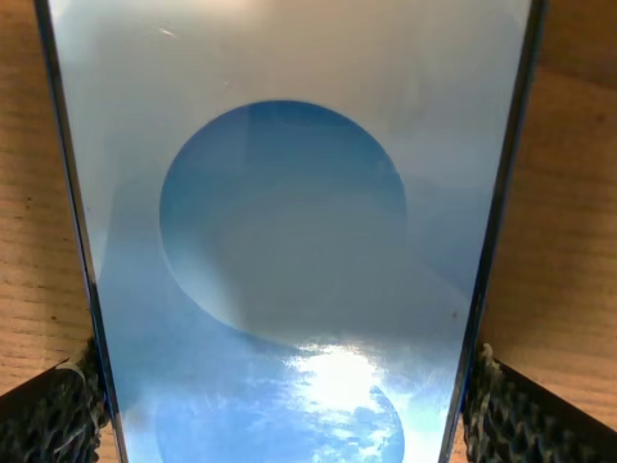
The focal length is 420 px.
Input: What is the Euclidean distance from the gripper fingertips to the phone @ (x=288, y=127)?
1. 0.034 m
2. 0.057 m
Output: 2
